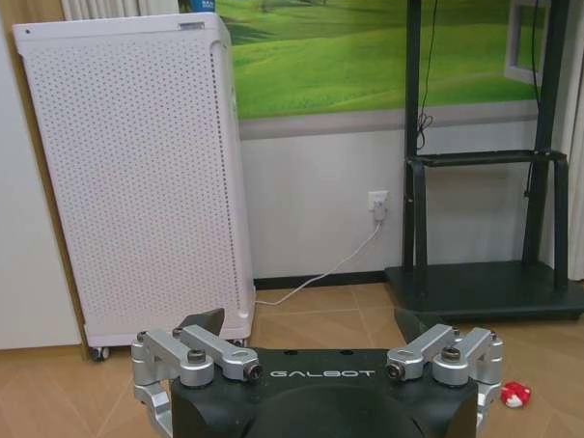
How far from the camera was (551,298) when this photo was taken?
1.371 m

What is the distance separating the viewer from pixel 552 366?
1163mm

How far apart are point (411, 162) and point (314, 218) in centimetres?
48.2

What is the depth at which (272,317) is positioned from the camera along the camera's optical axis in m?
1.557

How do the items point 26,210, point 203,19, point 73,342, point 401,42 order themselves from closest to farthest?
point 203,19, point 26,210, point 73,342, point 401,42

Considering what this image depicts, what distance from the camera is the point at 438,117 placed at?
1576 millimetres

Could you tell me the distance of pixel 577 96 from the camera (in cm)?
145.2

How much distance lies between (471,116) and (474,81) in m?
0.135

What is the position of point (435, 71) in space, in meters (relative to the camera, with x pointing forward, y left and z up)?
(1.525, -0.573, 0.587)

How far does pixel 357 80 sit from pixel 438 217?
0.693 meters

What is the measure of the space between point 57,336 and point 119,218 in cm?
50.2

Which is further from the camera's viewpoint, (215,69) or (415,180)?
(415,180)

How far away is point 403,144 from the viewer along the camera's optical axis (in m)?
1.603

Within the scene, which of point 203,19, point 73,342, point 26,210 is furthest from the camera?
point 73,342

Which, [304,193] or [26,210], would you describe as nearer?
[26,210]

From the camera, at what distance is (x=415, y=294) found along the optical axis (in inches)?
57.74

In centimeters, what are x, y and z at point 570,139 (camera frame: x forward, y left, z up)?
(149.0, -109.5, 31.3)

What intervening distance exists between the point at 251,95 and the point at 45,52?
715mm

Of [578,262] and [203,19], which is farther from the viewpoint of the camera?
[578,262]

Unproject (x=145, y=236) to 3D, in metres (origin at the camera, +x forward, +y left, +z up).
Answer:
(1.186, 0.459, -0.056)

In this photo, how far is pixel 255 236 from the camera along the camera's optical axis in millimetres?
1717

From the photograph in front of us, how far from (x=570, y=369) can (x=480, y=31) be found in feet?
4.090

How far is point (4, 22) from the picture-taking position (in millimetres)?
1026
